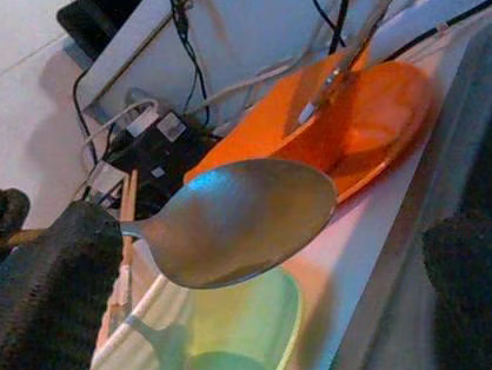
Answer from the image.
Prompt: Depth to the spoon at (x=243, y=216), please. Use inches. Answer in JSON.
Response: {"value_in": 6.0}

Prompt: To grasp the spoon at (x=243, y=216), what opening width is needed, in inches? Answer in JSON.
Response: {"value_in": 2.4}

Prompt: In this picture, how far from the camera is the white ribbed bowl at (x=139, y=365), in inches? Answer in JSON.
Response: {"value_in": 8.6}

